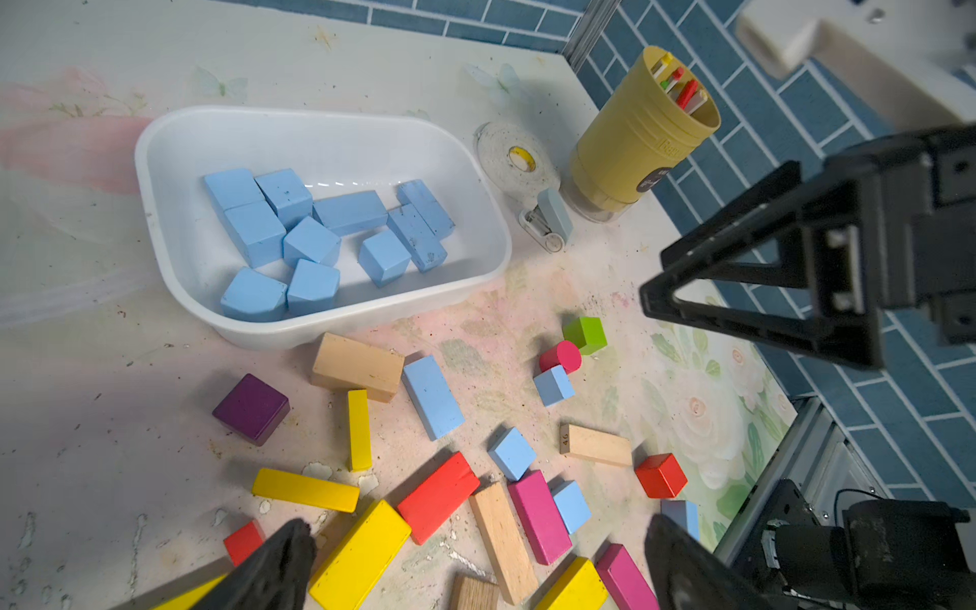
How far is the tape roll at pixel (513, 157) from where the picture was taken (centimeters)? 45 centimeters
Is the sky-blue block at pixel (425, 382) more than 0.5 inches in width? yes
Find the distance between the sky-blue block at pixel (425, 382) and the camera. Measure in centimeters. 28 centimeters
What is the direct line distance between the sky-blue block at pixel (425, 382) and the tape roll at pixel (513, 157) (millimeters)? 323 millimeters
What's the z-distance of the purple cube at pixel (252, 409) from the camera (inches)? 8 inches
